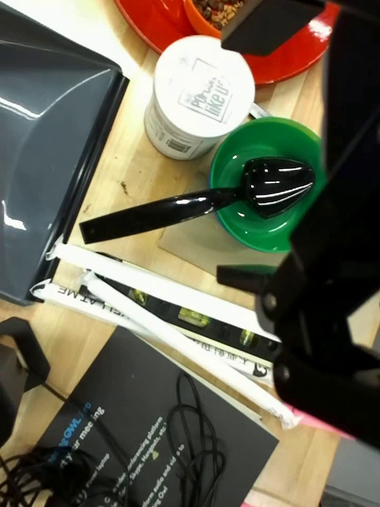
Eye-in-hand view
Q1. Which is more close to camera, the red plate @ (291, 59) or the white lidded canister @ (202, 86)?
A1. The white lidded canister, it seems.

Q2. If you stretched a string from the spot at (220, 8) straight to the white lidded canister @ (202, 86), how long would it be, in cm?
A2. approx 13.3 cm

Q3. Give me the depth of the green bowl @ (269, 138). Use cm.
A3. 35.5 cm.

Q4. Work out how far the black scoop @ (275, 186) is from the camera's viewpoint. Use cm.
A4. Approximately 34.8 cm.

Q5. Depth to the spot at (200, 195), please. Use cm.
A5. 28.8 cm.

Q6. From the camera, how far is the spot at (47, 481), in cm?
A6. It's roughly 33.4 cm from the lens.

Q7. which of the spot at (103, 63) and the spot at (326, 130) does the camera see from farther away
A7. The spot at (103, 63) lies farther out.

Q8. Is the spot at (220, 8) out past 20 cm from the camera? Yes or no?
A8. Yes.

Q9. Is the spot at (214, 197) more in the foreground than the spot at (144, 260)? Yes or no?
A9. Yes.

